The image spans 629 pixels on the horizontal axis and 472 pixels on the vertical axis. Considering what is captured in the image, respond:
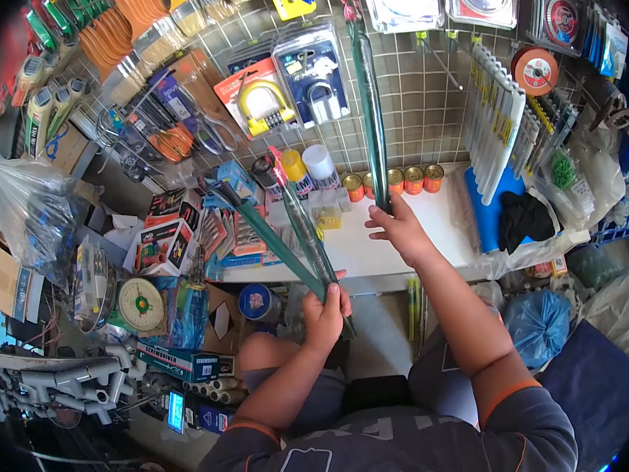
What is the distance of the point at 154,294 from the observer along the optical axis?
0.533m

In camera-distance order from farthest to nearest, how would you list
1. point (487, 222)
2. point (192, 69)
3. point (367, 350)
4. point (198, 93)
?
point (367, 350)
point (487, 222)
point (198, 93)
point (192, 69)

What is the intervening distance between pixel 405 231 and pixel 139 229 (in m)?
0.817

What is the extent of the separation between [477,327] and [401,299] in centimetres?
62.6

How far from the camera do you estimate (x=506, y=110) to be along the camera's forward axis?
0.237m

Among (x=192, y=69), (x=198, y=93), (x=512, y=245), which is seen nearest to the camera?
(x=192, y=69)

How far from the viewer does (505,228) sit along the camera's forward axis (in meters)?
0.437

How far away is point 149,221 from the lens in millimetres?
678

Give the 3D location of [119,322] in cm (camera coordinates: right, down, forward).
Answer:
(-48.6, 21.9, 42.7)

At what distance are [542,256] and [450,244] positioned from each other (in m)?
0.296

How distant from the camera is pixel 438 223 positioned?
59.4 cm

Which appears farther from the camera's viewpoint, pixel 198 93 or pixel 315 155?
pixel 315 155

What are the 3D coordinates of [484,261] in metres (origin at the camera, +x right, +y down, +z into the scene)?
(0.415, 0.066, 0.484)

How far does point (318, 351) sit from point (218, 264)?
443 millimetres

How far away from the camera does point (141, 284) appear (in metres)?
0.506

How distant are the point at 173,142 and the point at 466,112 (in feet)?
2.309

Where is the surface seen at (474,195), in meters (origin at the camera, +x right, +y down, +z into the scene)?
(0.419, -0.104, 0.530)

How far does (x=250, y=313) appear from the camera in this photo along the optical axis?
68.1cm

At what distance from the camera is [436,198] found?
61.9 centimetres

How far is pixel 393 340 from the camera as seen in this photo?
32.07 inches

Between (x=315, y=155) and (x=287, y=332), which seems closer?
(x=315, y=155)

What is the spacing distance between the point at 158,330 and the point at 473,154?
893mm

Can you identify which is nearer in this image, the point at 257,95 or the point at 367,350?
the point at 257,95
